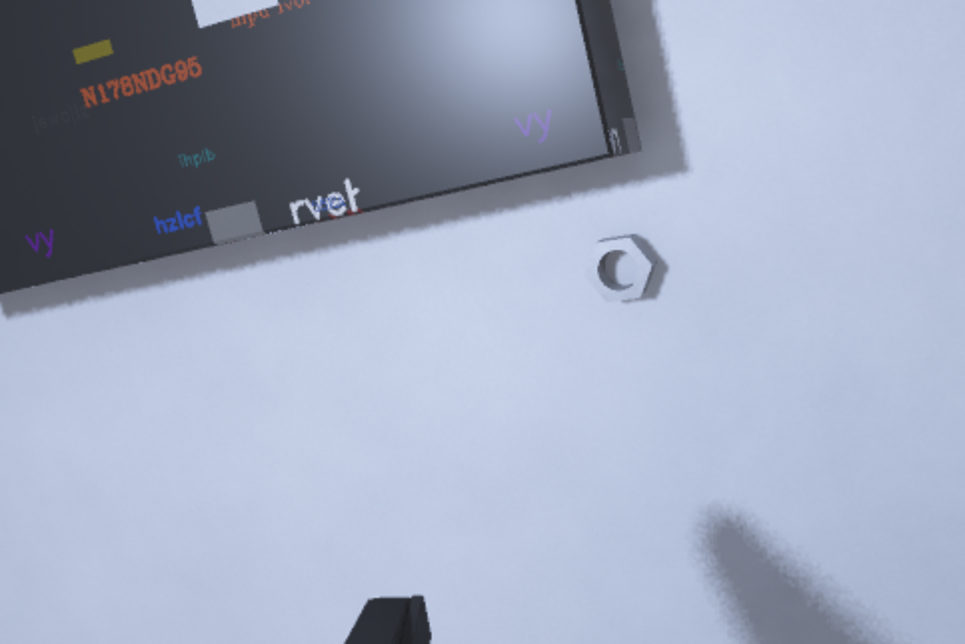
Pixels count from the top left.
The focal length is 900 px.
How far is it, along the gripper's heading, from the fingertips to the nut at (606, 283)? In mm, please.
85mm

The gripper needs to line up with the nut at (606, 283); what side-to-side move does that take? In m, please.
0.018m to the left

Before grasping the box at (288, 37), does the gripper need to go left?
Yes

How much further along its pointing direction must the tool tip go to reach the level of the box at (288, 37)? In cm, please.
9.2cm

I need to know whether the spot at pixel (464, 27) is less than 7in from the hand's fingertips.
Yes

